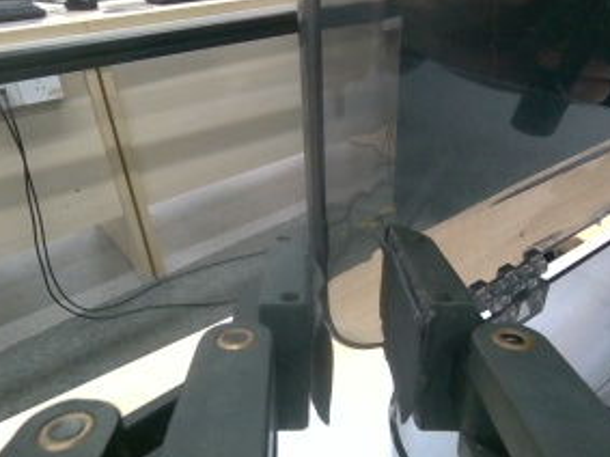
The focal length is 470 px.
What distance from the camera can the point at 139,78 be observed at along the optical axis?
118.4cm

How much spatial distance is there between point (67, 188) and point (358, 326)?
47.79 inches

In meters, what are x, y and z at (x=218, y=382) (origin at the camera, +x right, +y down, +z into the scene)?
(-0.012, 0.021, 0.063)

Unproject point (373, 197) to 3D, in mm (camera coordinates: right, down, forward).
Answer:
(16, -7, 110)

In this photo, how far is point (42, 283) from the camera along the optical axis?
57.03 inches

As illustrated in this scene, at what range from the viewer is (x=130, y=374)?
26.9 centimetres

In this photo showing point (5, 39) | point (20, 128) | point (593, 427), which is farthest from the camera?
point (20, 128)

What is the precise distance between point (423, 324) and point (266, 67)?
54.55 inches

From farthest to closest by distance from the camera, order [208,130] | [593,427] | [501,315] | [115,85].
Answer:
[208,130], [115,85], [501,315], [593,427]

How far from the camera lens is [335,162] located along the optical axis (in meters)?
0.095

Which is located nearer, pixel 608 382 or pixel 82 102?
pixel 608 382

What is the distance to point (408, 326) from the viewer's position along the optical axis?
0.083 metres

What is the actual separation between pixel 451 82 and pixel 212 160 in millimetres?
1330

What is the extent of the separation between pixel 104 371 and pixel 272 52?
974mm

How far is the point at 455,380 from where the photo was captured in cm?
7.8

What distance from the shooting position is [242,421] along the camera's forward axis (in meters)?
0.056

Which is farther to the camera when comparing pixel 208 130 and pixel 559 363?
pixel 208 130

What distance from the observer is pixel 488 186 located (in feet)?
0.499

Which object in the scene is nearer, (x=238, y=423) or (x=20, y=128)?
(x=238, y=423)

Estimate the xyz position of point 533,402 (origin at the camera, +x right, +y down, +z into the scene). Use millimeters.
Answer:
(29, 22, 58)

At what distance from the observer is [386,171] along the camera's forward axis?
0.112 m

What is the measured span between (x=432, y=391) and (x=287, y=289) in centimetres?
3.0

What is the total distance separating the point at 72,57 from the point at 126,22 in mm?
417
